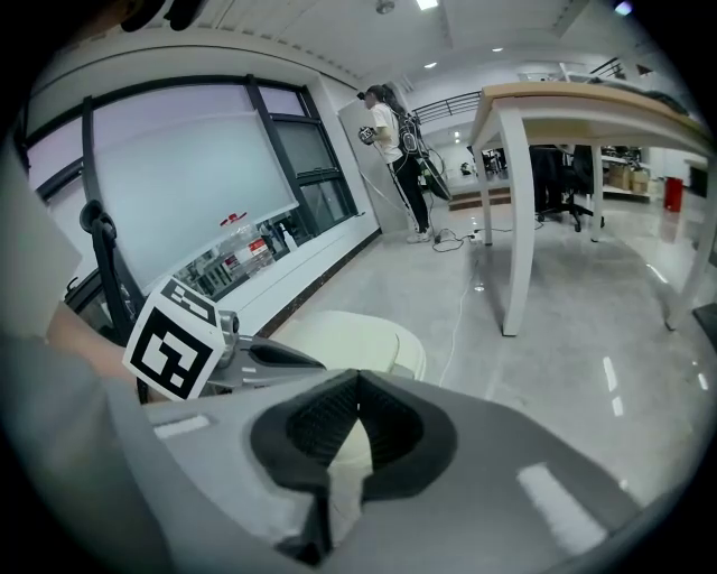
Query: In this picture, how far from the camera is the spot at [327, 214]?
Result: Maybe 2.08 m.
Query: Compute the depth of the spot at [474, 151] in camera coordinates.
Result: That's 0.76 m.
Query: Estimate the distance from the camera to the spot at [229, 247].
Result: I'd estimate 1.18 m.
